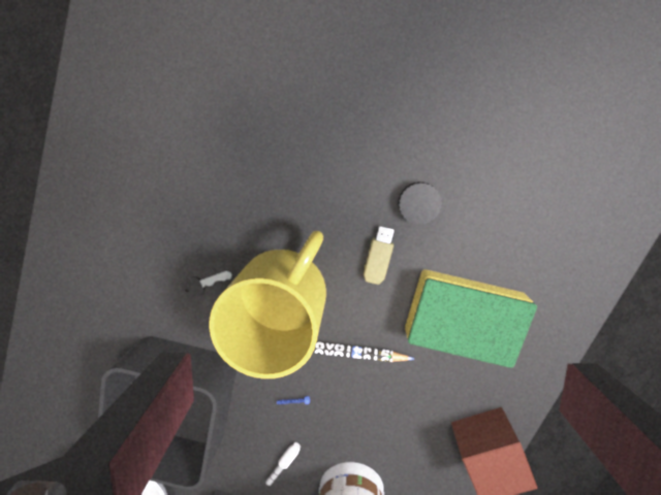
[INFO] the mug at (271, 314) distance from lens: 391 millimeters
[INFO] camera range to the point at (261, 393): 419 millimeters
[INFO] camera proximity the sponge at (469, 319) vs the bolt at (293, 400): the sponge
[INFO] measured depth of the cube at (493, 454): 360 millimeters
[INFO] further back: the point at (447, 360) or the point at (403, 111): the point at (447, 360)
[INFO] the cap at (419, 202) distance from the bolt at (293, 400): 225 millimeters
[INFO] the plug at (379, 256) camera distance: 363 millimeters
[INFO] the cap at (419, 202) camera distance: 347 millimeters
